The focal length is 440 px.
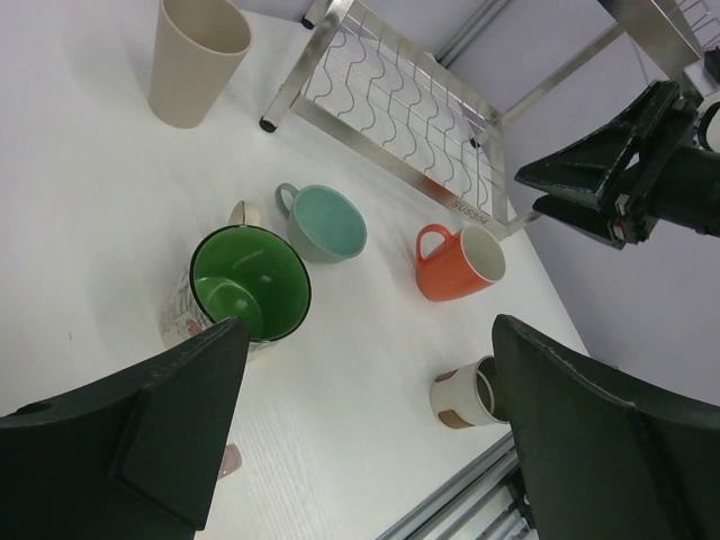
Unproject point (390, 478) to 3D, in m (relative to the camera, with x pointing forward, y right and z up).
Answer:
(0.471, 0.027, -0.224)

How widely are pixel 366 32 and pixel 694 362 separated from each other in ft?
2.55

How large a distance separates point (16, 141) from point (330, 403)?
0.39 metres

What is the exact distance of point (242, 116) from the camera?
56.0 centimetres

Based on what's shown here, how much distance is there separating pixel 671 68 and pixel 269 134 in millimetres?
462

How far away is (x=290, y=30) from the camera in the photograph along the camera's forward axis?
27.07 inches

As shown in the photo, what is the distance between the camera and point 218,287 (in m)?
0.44

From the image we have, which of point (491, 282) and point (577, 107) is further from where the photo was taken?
point (577, 107)

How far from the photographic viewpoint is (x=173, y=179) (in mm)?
469

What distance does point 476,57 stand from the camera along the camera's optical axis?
3.045 ft

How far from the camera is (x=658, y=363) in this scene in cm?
76.9

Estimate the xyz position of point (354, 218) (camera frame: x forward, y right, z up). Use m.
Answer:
(0.522, -0.013, 0.061)

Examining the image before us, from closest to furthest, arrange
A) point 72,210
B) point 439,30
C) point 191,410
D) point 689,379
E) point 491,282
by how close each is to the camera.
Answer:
1. point 191,410
2. point 72,210
3. point 491,282
4. point 689,379
5. point 439,30

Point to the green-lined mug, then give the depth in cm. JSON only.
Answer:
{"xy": [250, 280], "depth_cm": 43.5}

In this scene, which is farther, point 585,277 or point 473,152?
point 585,277

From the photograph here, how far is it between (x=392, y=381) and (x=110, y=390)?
45.8 centimetres

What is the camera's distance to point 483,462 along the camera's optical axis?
55.3 centimetres

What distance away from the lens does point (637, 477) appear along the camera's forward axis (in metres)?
0.07
